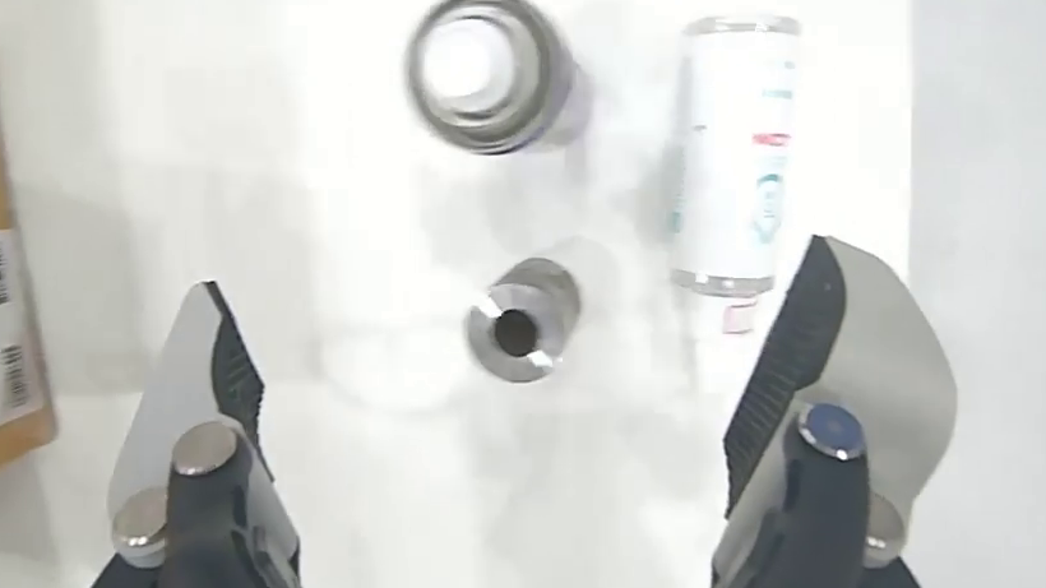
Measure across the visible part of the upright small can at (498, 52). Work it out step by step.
Real span ≈ 4.3 cm
Edge pixels: (452, 146), (525, 0)
Span in pixels = √((525 − 452)² + (146 − 0)²) = 163 px
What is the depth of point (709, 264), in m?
0.214
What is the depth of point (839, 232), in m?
0.239
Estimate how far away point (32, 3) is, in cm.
29.6
